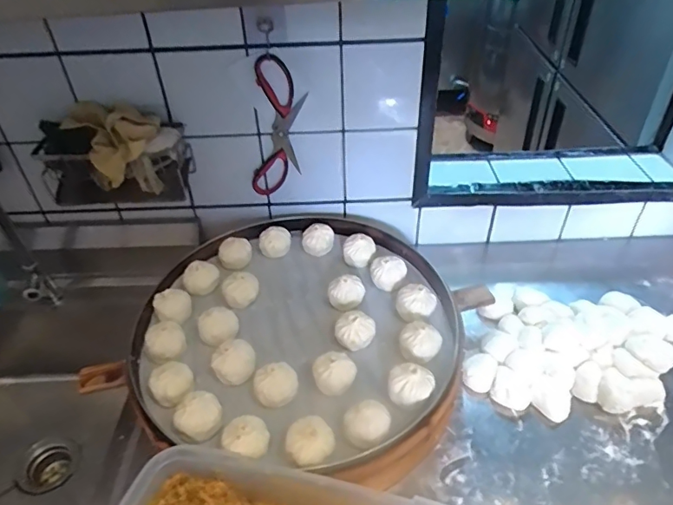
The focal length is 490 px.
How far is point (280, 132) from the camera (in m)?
0.864
